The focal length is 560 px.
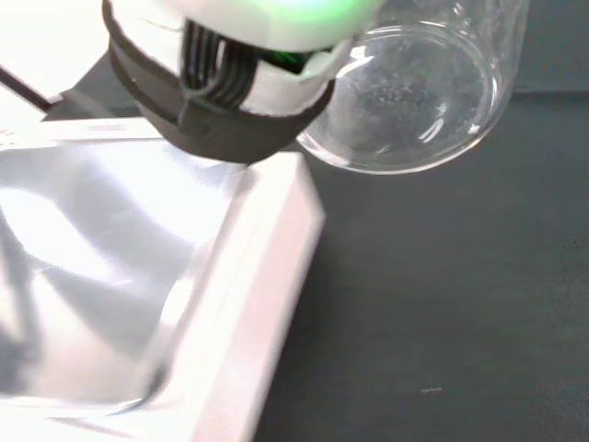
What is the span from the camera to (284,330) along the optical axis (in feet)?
0.880

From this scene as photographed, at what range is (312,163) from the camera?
0.351 m

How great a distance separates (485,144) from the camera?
0.332 metres

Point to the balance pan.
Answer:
[110, 276]

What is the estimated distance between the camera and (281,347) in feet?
0.862
